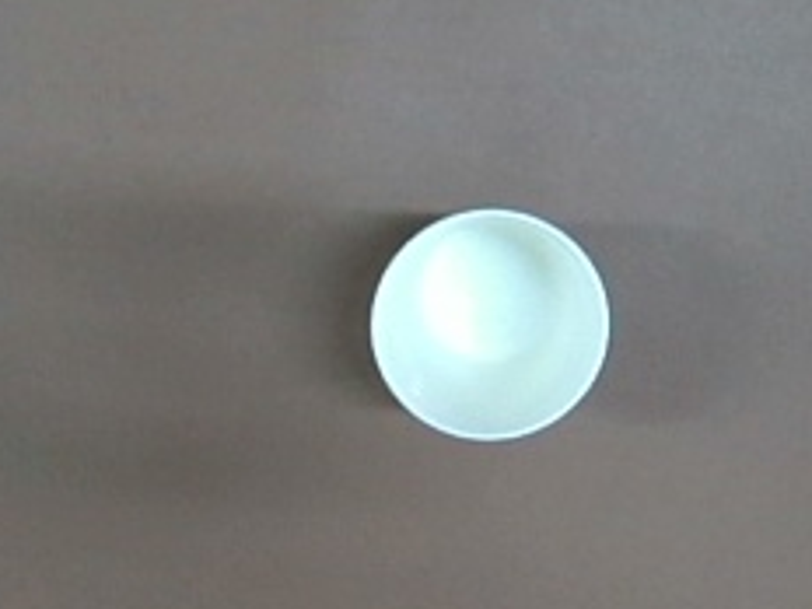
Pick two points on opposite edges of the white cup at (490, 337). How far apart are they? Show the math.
Physical size ≈ 7.9 cm
Edge pixels: (490, 211), (490, 439)
Size in the image = 439 - 211 = 228 px
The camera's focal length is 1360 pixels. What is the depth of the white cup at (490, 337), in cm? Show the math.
Distance from the camera = focal length * physical size / size in the image = 1360 * 7.9 / 228 = 47.1 cm
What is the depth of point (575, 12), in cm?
50.2
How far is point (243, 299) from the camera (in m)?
0.53
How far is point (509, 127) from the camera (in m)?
0.51
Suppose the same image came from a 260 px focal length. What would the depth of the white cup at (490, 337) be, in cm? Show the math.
Distance from the camera = focal length * physical size / size in the image = 260 * 7.9 / 228 = 9.0 cm
